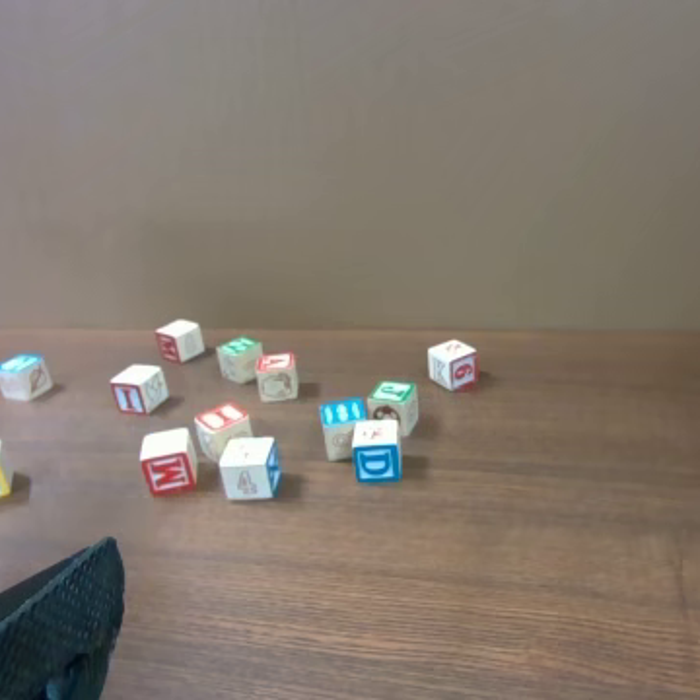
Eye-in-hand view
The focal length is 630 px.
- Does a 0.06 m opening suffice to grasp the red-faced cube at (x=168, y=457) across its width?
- yep
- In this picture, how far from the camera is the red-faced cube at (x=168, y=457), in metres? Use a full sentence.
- From where the picture was taken, the red-faced cube at (x=168, y=457) is about 0.411 m away.
